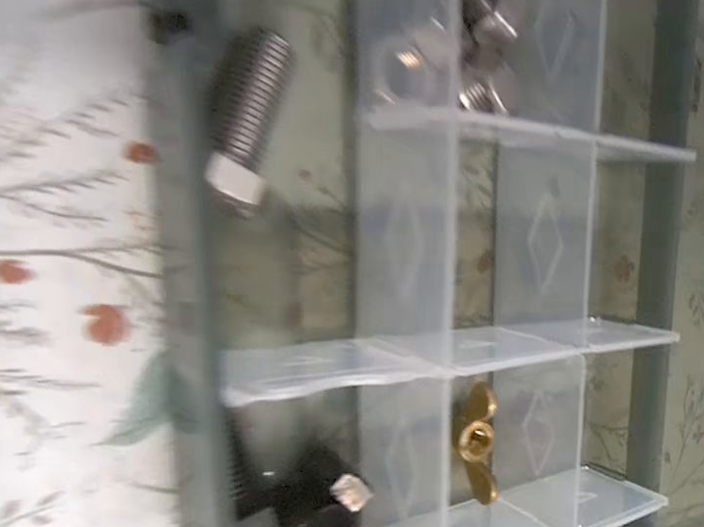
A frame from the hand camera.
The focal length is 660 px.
- Quick one: depth of the spot at <558, 375>? Reply in plain English.
- 9.8 inches.
- Report the depth value at the spot at <409, 129>. Reply in plain English.
- Around 8.6 inches.
- What distance separates the spot at <288, 234> from the camera? Reply in plain English.
- The depth is 9.7 inches.
- What depth does the camera see the spot at <225, 58> at? Reply in plain English.
- Roughly 9.2 inches.
- How far back from the lens is the spot at <263, 318>? Reply in plain English.
- I'd say 9.6 inches.
- What's the depth of the spot at <274, 323> in this frame? Reply in plain English.
- About 9.6 inches.
- From this vantage point, how far off is the spot at <316, 32>? Reply in plain English.
- 9.7 inches from the camera.
